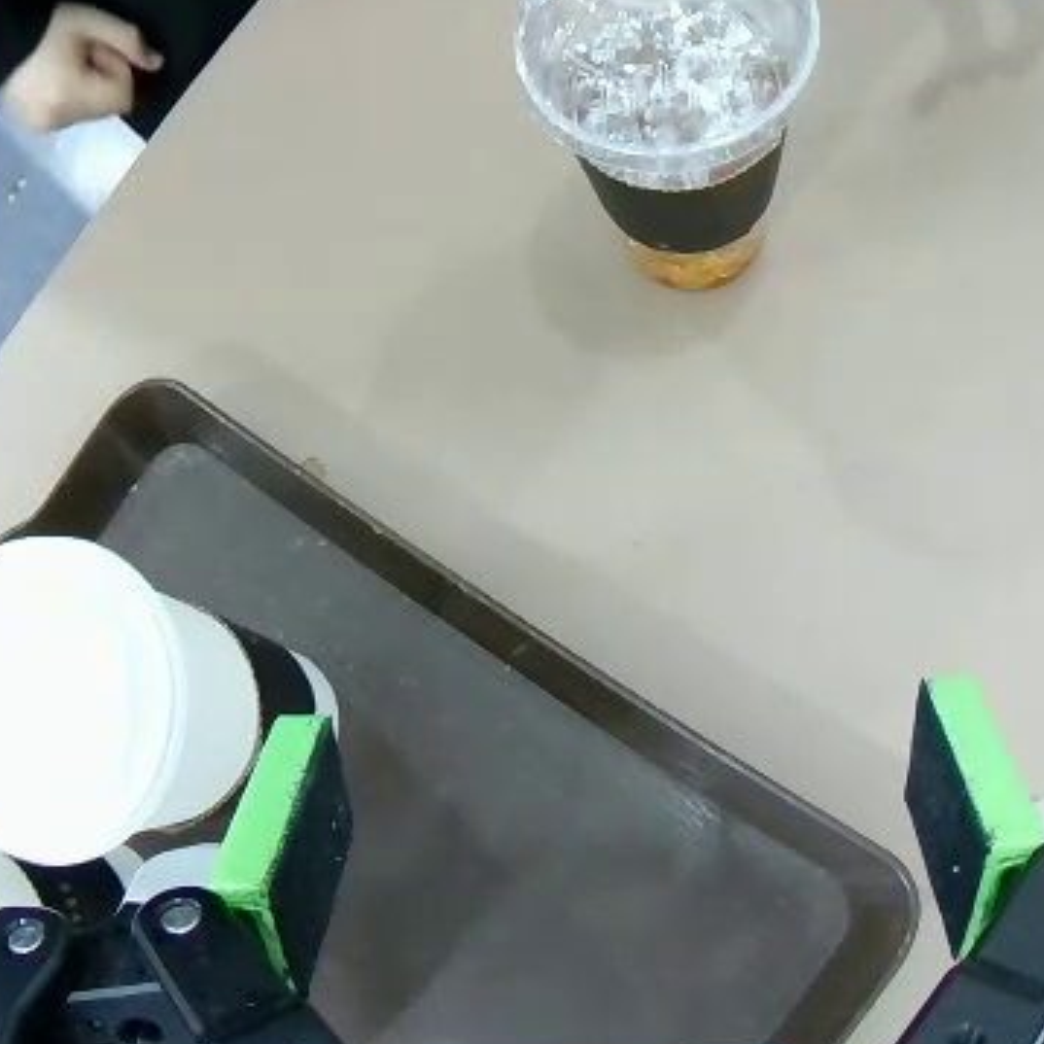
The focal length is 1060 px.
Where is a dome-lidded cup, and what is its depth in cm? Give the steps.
Location: (672, 65)
Edge pixels: (514, 35), (786, 120)
Apparent size = √((786 - 514)² + (120 - 35)²) = 285 px
Actual size ≈ 8.2 cm
Depth = focal length · actual size / apparent size = 1060 · 8.2 / 285 = 30.5 cm
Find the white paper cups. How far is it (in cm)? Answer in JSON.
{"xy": [77, 689], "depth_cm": 25.6}
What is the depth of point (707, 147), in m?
0.286
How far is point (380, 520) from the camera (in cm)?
43.2
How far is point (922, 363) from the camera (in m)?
0.396
